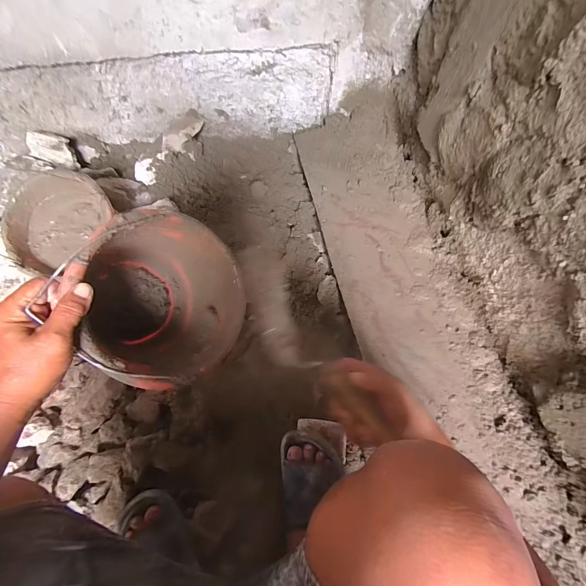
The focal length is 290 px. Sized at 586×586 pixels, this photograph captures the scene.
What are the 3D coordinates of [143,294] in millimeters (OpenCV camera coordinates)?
(-270, 2, 519)

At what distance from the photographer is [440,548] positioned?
15.9 cm

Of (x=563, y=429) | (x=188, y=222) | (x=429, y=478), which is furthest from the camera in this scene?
(x=563, y=429)

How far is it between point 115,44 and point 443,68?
723mm

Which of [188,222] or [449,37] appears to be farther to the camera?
[449,37]

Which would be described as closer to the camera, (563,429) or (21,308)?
(21,308)

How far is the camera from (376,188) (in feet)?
2.750

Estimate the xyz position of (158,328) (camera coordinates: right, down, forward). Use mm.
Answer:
(-251, 67, 538)

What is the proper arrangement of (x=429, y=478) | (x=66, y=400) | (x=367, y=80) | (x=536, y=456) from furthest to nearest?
(x=367, y=80)
(x=66, y=400)
(x=536, y=456)
(x=429, y=478)

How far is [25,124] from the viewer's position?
2.626 feet

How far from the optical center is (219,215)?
0.796 metres

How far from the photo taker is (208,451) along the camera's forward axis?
61.2 cm

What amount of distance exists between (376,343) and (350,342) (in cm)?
8.9

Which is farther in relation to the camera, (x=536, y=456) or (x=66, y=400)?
(x=66, y=400)

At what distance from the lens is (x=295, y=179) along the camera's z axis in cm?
87.1

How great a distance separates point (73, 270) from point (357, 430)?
0.393 meters

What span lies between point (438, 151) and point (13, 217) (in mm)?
963

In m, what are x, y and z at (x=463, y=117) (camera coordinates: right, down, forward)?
(0.354, -0.366, 0.598)

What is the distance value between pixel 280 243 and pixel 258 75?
1.457 feet

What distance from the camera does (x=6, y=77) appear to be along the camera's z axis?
0.685 metres

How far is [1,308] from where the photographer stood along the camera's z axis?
0.935ft

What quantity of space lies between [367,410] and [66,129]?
108.4cm

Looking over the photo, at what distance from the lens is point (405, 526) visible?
0.560 feet
